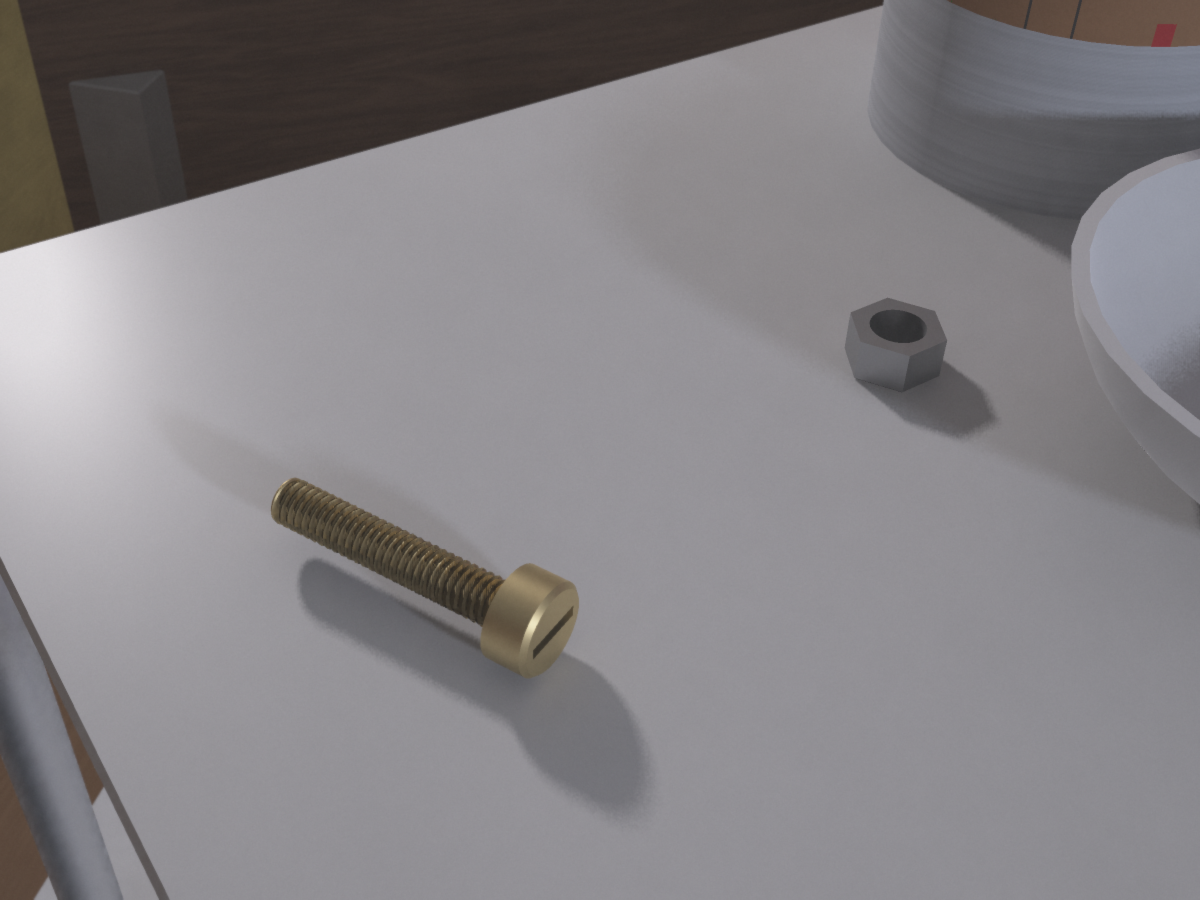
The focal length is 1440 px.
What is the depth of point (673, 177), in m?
0.32
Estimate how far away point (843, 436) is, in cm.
25.4
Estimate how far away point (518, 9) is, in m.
2.72
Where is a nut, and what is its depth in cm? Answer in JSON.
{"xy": [889, 357], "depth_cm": 26.0}
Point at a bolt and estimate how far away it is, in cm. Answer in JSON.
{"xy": [504, 608], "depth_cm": 20.1}
